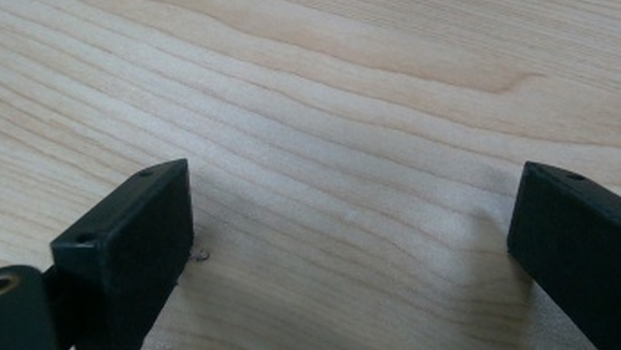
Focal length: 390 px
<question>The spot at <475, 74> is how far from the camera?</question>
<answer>Roughly 12.5 cm from the viewpoint.</answer>
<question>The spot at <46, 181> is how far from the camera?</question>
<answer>Roughly 11.0 cm from the viewpoint.</answer>
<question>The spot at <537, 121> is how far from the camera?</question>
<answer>Roughly 11.7 cm from the viewpoint.</answer>
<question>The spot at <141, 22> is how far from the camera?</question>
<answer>Roughly 13.7 cm from the viewpoint.</answer>
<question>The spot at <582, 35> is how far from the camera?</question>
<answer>Roughly 13.1 cm from the viewpoint.</answer>
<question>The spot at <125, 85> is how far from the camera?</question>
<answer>Roughly 12.4 cm from the viewpoint.</answer>
